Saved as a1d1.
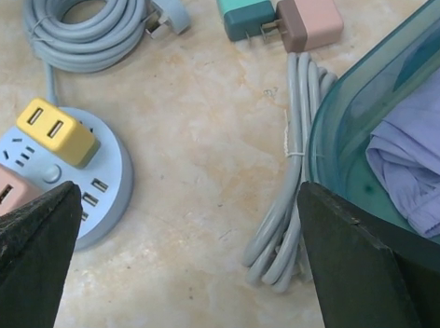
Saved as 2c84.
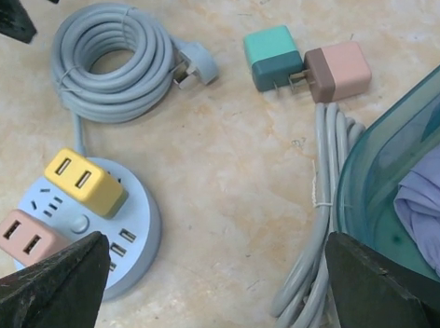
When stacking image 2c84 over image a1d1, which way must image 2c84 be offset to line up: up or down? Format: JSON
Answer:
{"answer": "up"}
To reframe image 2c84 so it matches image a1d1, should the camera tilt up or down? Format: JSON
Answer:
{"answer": "down"}
